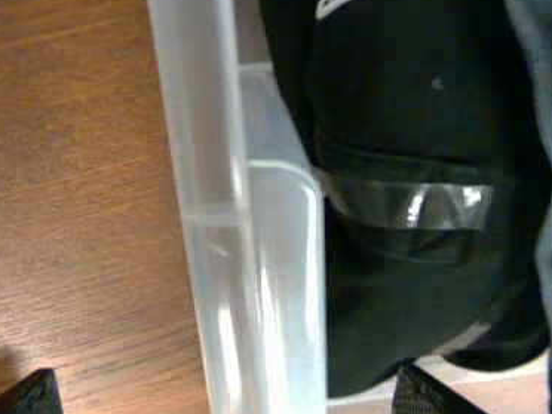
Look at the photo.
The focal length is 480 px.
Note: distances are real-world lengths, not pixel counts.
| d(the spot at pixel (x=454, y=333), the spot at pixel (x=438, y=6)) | 0.110 meters |
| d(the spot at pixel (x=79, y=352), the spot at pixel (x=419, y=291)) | 0.165 meters |
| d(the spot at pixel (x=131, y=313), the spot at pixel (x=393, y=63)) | 0.163 meters |
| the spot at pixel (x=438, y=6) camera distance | 0.128 meters |
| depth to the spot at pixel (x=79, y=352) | 0.227 meters |
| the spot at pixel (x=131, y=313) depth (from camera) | 0.223 meters |
